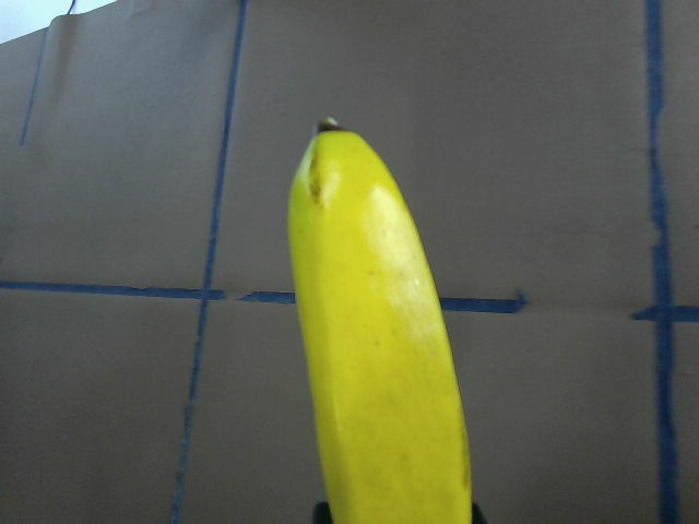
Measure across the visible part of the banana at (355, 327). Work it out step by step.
Physical size ~ 3.4 cm
Endpoints: (304, 335), (441, 315)
Size in the image = sqrt((441 - 304)**2 + (335 - 315)**2) = 138 px
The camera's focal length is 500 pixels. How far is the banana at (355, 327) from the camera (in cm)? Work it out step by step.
Depth = focal length * physical size / size in the image = 500 * 3.4 / 138 = 12.3 cm
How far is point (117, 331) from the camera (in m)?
0.562
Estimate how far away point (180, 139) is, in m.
0.578
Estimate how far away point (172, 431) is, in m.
0.497
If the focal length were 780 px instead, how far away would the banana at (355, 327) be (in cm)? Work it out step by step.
Depth = focal length * physical size / size in the image = 780 * 3.4 / 138 = 19.2 cm
